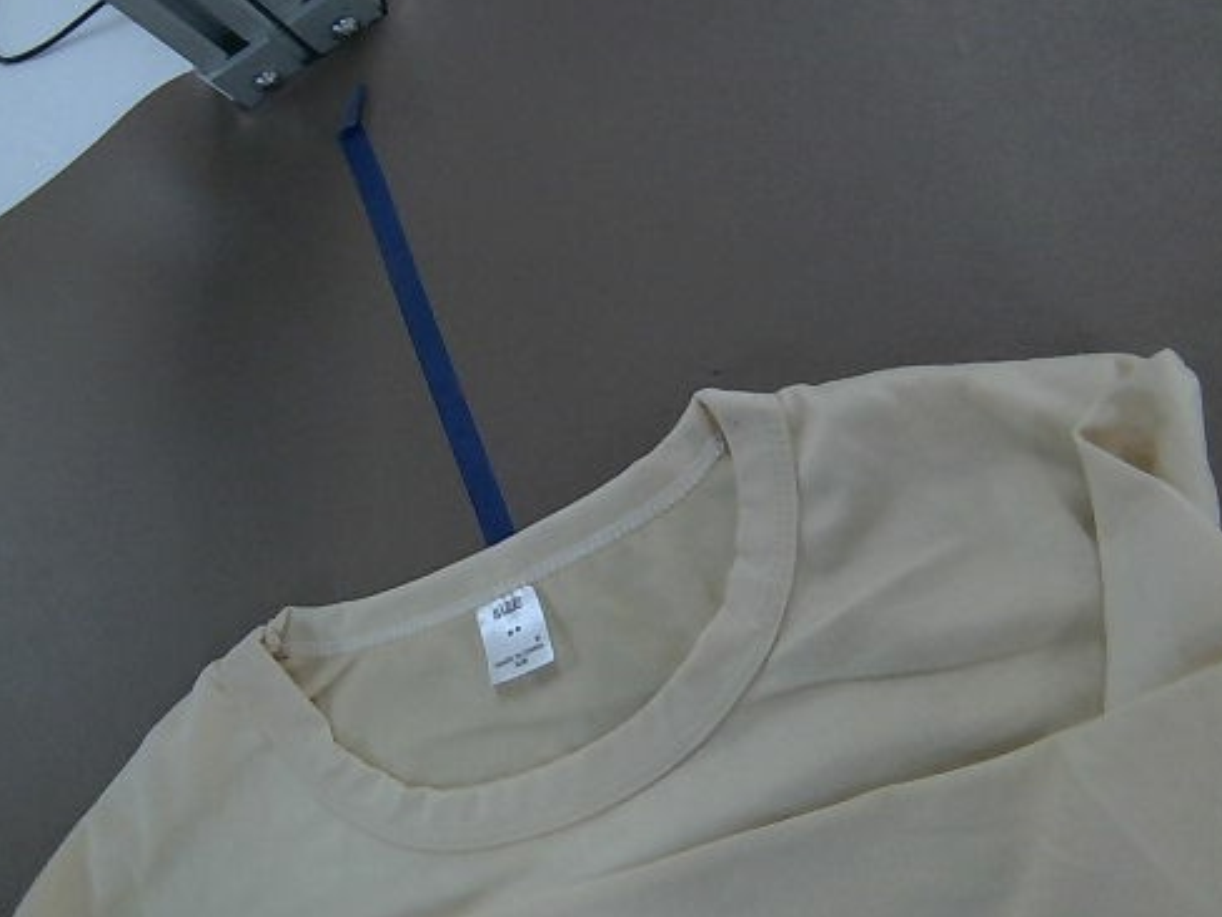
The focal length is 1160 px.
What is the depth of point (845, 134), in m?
0.325
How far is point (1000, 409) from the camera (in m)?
0.289
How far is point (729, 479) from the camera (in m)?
0.321
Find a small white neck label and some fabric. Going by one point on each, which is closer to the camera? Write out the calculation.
Small white neck label: pixel (514, 627), depth ~ 34.0 cm
Fabric: pixel (887, 787), depth ~ 29.1 cm
Compare the depths: 29.1 < 34.0
Answer: fabric
